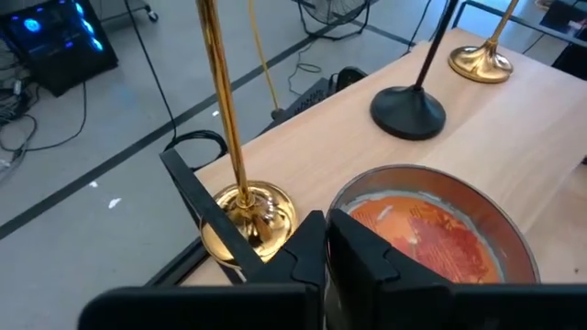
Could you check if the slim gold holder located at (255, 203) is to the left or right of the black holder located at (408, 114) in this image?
Left
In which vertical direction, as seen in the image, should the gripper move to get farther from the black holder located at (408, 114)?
Down
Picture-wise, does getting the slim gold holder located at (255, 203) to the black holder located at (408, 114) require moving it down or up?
Up
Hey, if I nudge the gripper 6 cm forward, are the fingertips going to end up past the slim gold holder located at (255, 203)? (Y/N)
N
